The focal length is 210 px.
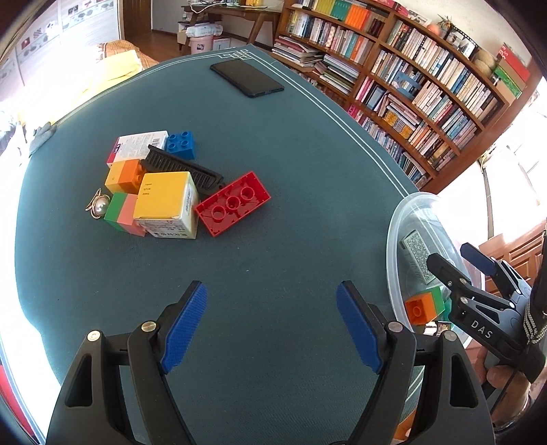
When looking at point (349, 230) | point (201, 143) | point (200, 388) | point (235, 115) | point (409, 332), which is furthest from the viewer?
point (235, 115)

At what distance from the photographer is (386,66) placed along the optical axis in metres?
0.859

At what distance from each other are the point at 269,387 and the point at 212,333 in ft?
0.232

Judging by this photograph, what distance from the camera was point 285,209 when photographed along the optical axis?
0.221 m

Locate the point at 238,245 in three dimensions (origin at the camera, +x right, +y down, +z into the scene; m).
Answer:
(-0.030, 0.015, 0.197)

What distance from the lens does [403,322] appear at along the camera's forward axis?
0.514ft

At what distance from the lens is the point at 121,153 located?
0.195 metres

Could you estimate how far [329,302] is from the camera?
0.187 meters

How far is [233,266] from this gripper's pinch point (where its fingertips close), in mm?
67

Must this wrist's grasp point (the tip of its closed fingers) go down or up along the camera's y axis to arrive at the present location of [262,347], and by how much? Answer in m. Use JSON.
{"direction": "down", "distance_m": 0.068}

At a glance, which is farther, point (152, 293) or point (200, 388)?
point (152, 293)

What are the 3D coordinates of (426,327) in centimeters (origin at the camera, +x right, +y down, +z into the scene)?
(18.1, 11.4, 17.2)

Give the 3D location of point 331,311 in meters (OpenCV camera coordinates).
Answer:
(0.058, 0.078, 0.183)

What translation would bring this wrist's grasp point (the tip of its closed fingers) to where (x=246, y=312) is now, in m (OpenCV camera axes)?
(-0.020, 0.038, 0.042)

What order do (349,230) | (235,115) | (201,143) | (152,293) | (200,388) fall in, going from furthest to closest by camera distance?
1. (235,115)
2. (201,143)
3. (349,230)
4. (152,293)
5. (200,388)

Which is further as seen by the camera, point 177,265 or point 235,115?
point 235,115

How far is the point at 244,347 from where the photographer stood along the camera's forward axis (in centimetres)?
16.0

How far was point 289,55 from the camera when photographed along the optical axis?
119.6cm

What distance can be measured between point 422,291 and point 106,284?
35.4cm

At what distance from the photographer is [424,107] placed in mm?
857

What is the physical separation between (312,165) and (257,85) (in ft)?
0.648

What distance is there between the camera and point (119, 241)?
181mm

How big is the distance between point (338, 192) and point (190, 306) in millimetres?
212

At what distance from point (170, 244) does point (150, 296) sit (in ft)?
0.176

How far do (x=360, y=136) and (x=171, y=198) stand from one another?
11.91 inches

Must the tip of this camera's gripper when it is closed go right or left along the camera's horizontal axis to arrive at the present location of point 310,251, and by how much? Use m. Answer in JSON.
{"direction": "right", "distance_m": 0.040}

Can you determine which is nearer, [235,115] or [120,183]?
[120,183]
